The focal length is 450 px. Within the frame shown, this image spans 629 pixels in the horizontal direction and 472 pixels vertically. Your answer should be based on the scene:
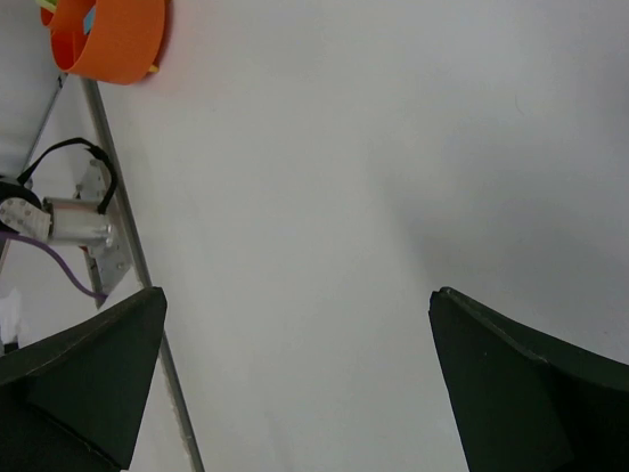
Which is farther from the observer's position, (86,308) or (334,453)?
(86,308)

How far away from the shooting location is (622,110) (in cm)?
23.3

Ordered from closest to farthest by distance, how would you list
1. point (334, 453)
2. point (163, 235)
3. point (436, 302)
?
point (436, 302) < point (334, 453) < point (163, 235)

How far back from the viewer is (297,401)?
38.2 cm

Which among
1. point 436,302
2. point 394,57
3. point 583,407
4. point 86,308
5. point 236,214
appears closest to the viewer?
point 583,407

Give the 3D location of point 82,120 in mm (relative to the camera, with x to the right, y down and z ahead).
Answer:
(-370, -184, 700)

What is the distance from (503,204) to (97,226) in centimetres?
52.4

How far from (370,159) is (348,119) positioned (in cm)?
4.1

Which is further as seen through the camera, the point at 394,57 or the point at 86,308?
the point at 86,308

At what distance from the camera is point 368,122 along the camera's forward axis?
1.118ft

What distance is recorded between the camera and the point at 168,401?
51.3cm

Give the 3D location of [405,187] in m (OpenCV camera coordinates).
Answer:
(0.064, -0.034, 0.319)

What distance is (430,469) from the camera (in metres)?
0.300

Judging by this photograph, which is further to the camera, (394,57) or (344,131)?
(344,131)

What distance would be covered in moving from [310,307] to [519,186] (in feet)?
0.616

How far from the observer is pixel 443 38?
301 millimetres

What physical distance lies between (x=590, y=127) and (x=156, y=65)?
19.57 inches

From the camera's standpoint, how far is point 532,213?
26.2 centimetres

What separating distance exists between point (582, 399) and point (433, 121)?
10.18 inches

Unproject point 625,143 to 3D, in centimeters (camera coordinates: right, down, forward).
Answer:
(16.1, -4.8, 23.3)

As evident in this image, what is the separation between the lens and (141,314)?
126mm

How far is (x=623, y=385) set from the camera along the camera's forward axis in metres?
0.069

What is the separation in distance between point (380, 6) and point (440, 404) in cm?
28.9
